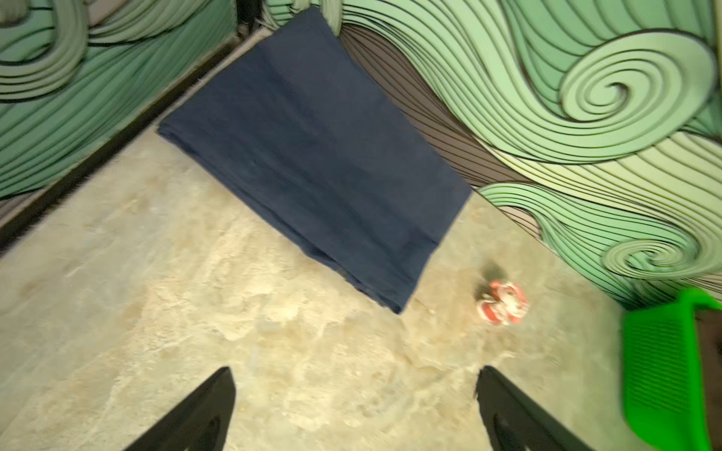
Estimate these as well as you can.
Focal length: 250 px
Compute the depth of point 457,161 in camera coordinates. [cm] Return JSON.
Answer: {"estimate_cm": 43.2}
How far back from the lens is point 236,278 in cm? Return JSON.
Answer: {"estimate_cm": 26.5}
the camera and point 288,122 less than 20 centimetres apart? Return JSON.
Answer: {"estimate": false}
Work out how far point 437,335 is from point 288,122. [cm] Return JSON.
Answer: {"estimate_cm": 31.6}
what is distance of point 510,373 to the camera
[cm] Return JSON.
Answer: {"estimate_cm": 35.5}
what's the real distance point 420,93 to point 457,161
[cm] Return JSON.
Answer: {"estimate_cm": 12.4}
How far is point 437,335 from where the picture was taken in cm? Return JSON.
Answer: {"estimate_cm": 33.0}
